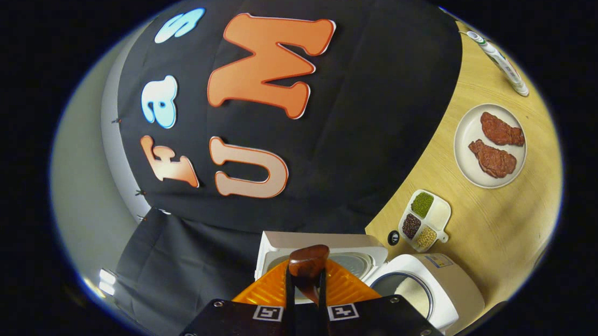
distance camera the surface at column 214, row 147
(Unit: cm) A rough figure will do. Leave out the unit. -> 57
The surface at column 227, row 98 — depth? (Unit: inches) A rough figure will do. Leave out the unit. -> 18
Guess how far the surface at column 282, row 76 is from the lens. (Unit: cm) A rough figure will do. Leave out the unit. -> 42
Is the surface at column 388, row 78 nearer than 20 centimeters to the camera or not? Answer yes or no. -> no
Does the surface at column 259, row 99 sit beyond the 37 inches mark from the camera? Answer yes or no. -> no
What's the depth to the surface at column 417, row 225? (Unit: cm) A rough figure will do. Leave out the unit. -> 38
